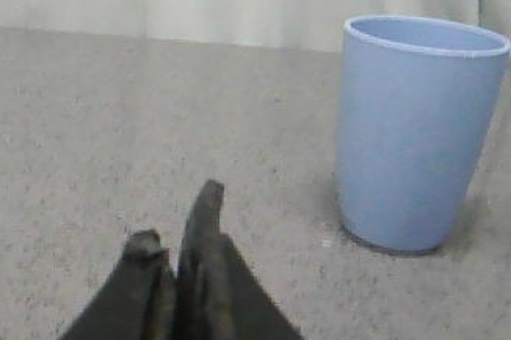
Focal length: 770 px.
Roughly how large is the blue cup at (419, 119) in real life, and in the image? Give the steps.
True size ≈ 12.3 cm
Opposite edges: (408, 253), (429, 19)
Size in pixels = √((429 − 408)² + (253 − 19)²) = 235 px
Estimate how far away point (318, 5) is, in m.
0.788
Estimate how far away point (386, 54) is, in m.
0.350
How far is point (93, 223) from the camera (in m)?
0.395
